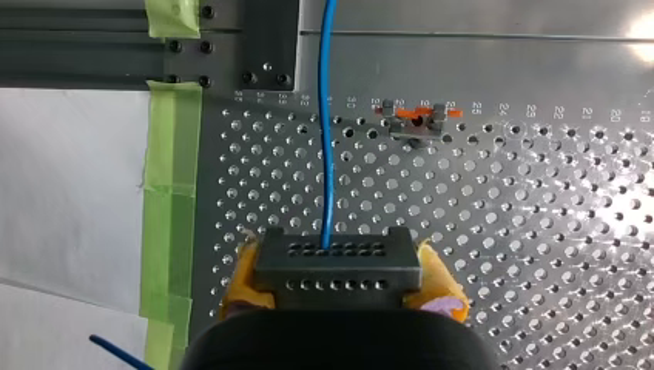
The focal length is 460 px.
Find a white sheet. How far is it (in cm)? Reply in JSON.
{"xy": [70, 191], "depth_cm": 44.6}
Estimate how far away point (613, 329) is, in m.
0.357
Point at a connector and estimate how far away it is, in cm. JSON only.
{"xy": [337, 267], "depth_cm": 11.5}
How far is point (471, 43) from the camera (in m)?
0.366
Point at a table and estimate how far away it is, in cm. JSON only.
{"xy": [502, 232], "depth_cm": 37.0}
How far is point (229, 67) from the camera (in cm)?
40.6
